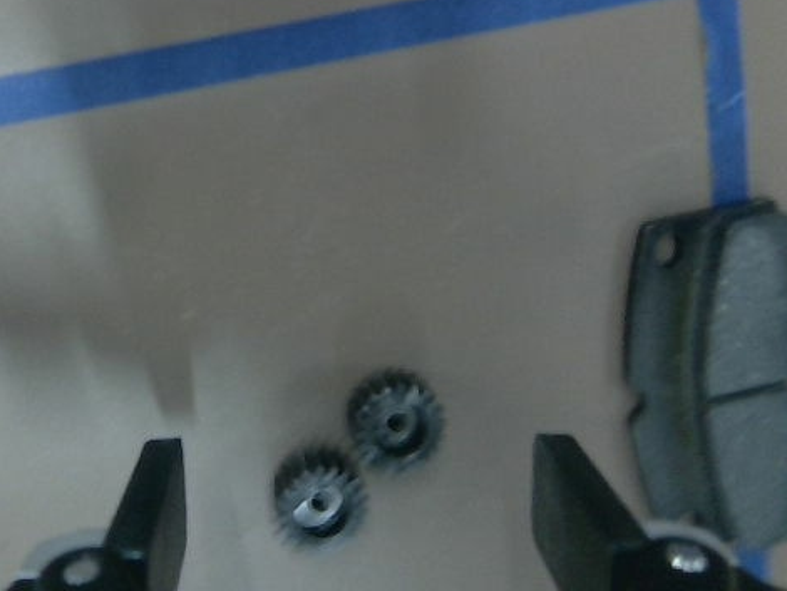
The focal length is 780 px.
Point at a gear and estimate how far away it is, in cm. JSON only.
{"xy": [394, 411], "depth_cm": 18.5}
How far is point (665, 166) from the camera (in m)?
0.187
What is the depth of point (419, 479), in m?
0.192
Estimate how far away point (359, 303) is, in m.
0.183
